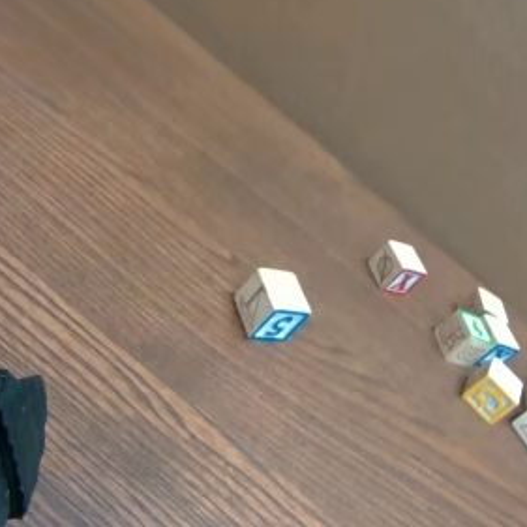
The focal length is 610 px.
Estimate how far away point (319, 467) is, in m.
0.318
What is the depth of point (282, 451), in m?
0.310
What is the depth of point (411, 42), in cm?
60.3
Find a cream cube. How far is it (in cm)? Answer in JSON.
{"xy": [271, 299], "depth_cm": 34.7}
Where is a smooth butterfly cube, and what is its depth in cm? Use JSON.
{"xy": [496, 385], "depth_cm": 44.5}
